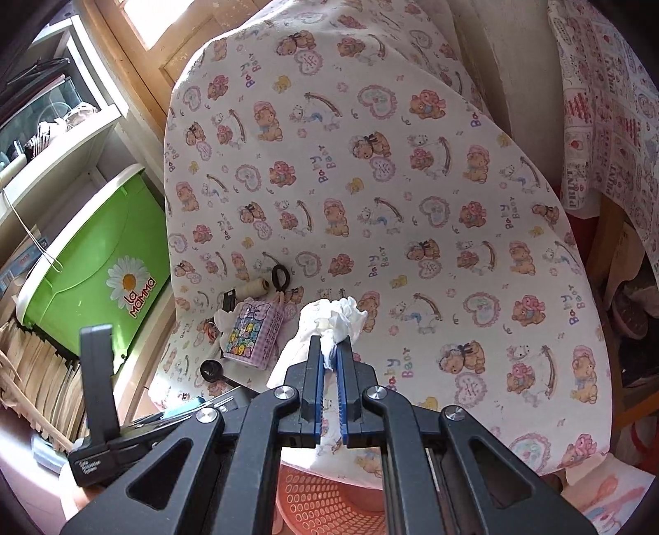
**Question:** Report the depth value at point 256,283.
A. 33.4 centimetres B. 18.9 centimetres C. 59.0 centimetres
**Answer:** A

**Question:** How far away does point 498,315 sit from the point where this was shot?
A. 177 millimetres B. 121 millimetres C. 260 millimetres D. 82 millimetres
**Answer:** A

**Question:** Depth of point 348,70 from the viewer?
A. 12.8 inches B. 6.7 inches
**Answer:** B

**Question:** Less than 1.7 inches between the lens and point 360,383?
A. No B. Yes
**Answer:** A

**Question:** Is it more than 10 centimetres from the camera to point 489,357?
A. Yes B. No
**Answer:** A

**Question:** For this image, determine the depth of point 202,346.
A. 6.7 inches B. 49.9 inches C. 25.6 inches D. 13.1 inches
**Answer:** D

